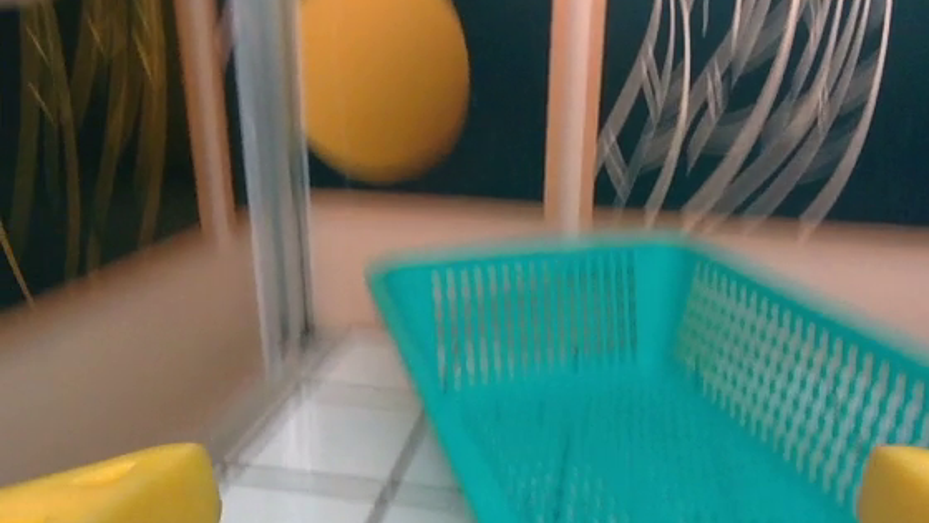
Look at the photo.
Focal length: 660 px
<question>Is the teal basket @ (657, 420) positioned less than 30 cm from the arm's fingertips? Yes or no?</question>
<answer>no</answer>
